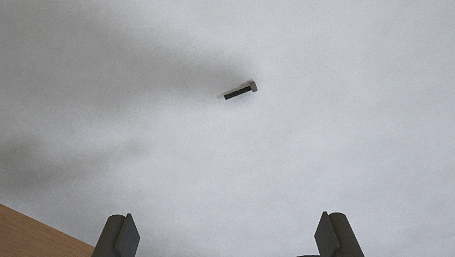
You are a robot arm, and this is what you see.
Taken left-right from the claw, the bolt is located 1.2 centimeters to the right.
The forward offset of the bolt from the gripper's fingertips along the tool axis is 9.8 centimeters.
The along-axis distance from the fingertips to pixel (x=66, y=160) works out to 10.7 centimeters.
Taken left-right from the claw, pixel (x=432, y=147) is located 18.9 centimeters to the right.
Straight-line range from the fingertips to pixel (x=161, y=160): 13.8 centimeters.
